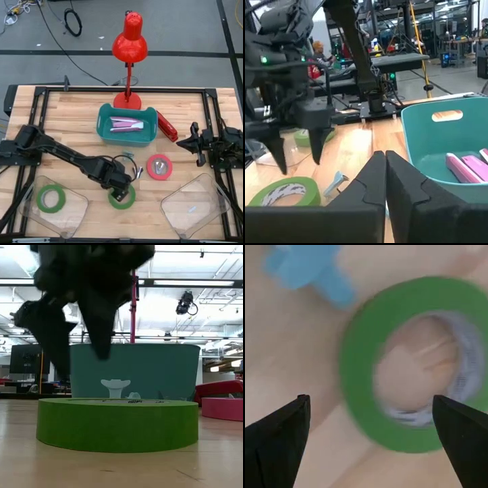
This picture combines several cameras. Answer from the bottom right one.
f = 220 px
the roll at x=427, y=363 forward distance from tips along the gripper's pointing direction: 6.4 cm
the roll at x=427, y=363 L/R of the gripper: right
